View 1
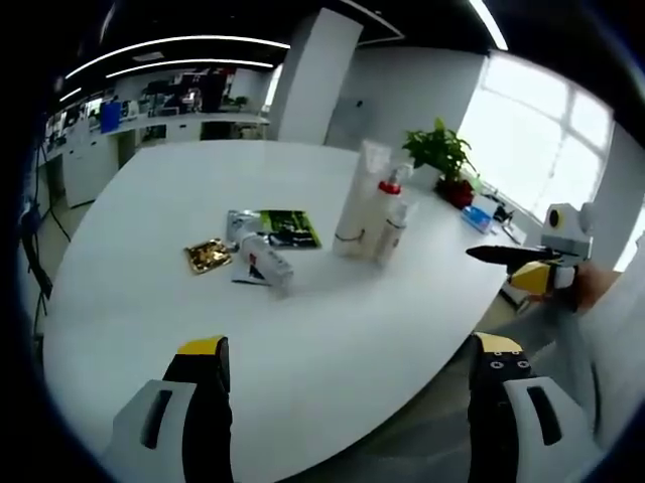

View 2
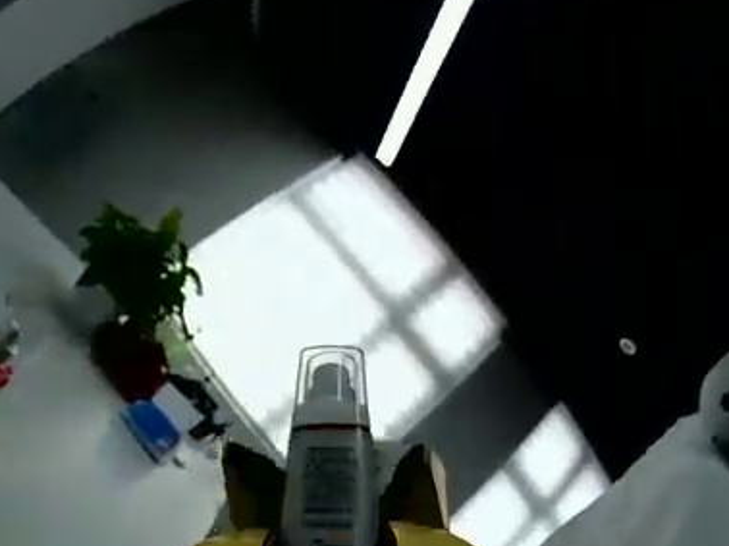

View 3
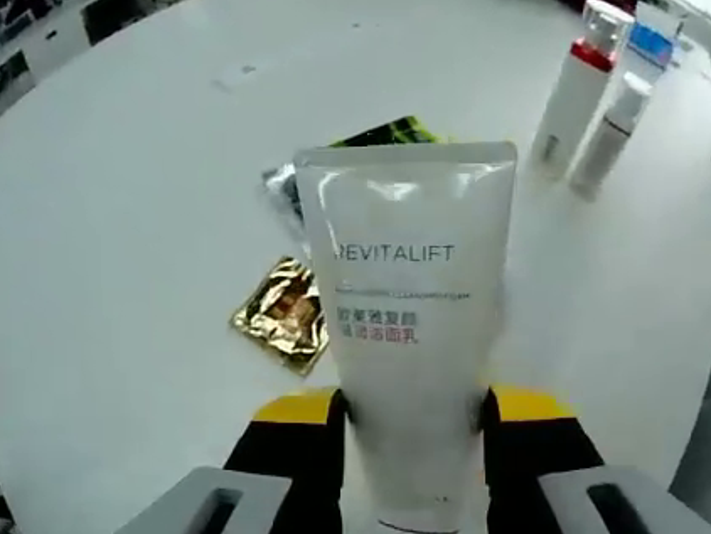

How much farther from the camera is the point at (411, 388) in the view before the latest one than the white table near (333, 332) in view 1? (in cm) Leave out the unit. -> 219.5
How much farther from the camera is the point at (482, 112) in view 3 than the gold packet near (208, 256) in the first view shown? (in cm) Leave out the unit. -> 8.2
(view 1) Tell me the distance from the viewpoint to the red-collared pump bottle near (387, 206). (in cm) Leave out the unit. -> 32.3
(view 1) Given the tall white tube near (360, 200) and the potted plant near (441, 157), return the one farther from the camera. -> potted plant
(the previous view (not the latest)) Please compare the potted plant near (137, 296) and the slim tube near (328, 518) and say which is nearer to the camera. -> slim tube
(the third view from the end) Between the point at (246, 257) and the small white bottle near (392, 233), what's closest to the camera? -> point at (246, 257)
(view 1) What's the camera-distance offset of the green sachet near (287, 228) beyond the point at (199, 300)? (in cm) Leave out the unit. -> 16.5
